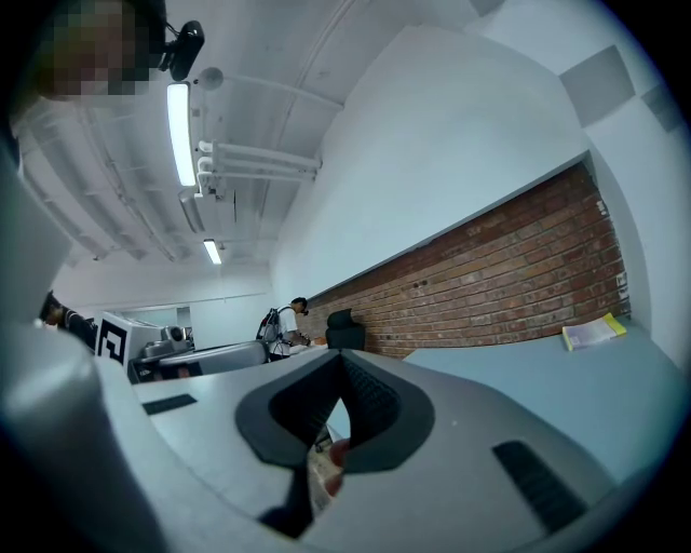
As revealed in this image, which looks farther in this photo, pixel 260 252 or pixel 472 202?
pixel 260 252

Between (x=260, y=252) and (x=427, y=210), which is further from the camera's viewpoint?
(x=260, y=252)

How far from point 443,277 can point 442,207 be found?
401 mm

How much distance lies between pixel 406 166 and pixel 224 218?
2.42 meters

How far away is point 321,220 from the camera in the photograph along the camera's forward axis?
1789mm

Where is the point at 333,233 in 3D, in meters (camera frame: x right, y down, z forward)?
(-0.125, -0.391, 1.602)

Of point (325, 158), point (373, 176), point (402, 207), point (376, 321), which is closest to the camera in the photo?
point (402, 207)

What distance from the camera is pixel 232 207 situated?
6.110 feet

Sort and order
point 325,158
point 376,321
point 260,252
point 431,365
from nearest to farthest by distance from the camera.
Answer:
point 431,365 → point 376,321 → point 325,158 → point 260,252

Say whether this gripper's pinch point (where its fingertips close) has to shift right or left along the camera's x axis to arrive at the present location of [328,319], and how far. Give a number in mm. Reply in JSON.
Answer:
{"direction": "left", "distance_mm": 166}

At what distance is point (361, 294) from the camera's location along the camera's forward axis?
153.7cm

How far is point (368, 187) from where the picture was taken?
113.5 centimetres

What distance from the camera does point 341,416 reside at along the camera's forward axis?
0.55 metres

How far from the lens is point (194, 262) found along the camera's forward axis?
12.040 feet

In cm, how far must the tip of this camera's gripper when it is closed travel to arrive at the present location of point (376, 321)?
136.8

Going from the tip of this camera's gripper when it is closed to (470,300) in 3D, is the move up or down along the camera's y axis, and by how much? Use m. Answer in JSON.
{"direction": "down", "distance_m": 0.101}

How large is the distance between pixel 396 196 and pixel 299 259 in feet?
6.09

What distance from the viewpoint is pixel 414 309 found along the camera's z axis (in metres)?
1.07

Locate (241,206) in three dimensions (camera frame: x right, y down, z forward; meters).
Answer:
(-1.804, -1.143, 2.432)

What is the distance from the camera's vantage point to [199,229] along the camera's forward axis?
6.704 feet

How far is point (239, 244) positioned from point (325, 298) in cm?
286.5

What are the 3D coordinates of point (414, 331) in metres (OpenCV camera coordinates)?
(0.489, 0.416, 1.078)

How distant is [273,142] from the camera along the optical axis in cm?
154.1

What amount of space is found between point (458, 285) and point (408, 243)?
0.38 meters

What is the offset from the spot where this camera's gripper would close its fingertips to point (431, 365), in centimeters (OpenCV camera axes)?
(46.4, 44.3, 63.7)

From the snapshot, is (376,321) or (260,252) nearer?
(376,321)

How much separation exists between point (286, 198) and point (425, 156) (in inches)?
93.39
